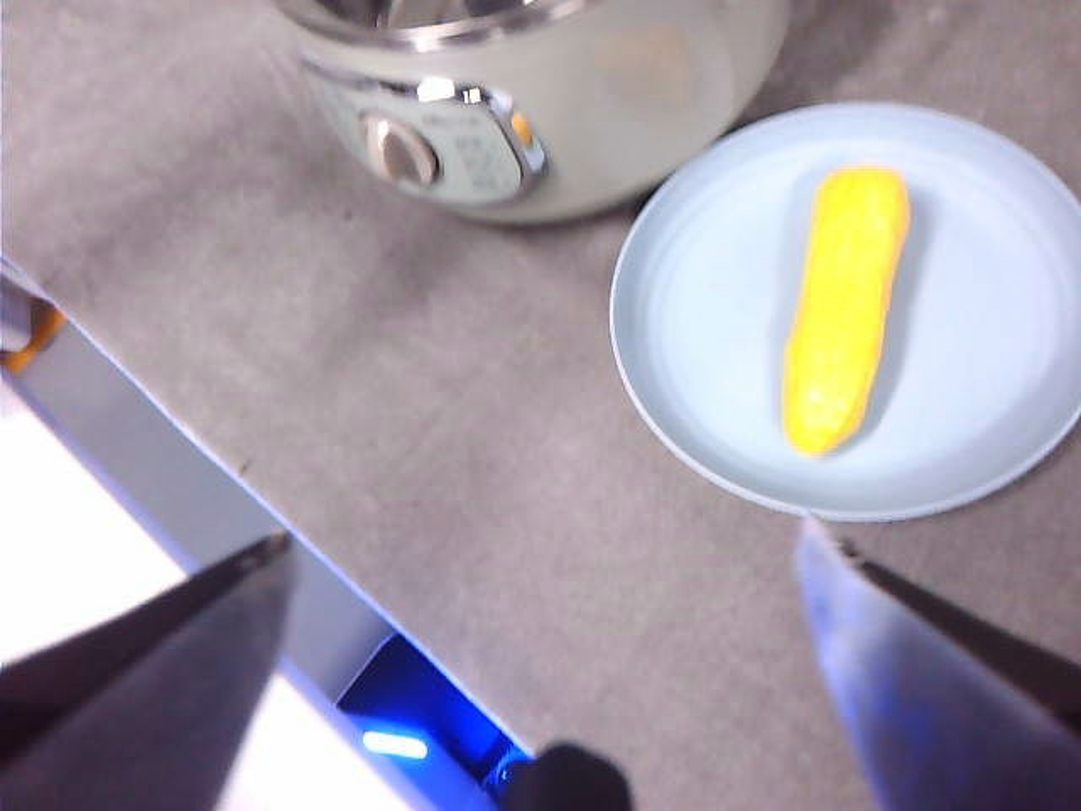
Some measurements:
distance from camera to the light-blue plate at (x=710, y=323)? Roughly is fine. 36 cm.
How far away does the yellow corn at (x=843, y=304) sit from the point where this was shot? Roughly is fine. 31 cm.
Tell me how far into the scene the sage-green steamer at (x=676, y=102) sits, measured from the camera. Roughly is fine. 34 cm.
